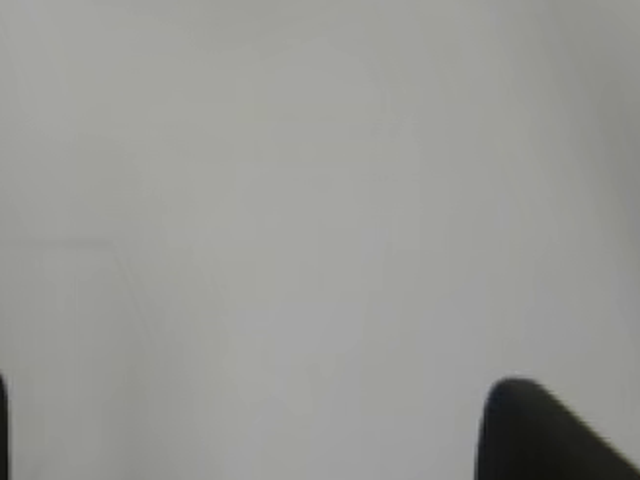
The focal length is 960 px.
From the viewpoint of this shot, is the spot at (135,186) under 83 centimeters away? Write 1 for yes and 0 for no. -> 1
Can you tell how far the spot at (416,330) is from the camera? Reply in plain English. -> From where the picture was taken, the spot at (416,330) is about 39.3 centimeters away.
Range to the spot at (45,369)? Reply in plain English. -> The spot at (45,369) lies at roughly 35.5 centimeters from the camera.
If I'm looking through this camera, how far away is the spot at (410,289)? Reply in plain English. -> From the lens, the spot at (410,289) is about 40.4 centimeters away.
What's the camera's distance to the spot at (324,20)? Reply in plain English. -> The distance from the camera to the spot at (324,20) is 48.5 centimeters.
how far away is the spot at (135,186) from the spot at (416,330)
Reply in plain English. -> Going straight from the spot at (416,330) to the spot at (135,186) covers 13.2 centimeters.
